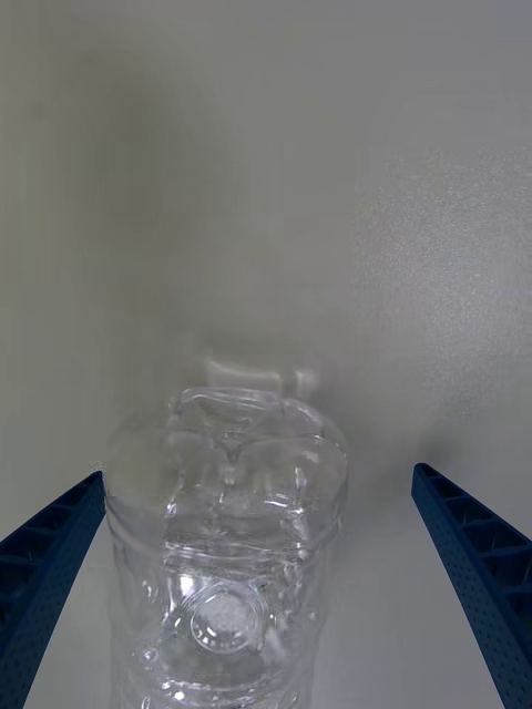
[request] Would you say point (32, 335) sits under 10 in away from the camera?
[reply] Yep
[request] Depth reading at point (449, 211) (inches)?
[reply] 4.6 in
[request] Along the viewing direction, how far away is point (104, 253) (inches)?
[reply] 5.3 in
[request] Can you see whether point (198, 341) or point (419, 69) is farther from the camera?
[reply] Point (198, 341)
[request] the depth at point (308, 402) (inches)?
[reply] 5.5 in
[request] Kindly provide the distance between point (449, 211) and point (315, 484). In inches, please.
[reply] 3.6 in
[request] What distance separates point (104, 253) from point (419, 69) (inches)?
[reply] 4.0 in
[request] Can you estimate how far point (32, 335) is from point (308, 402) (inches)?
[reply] 3.7 in
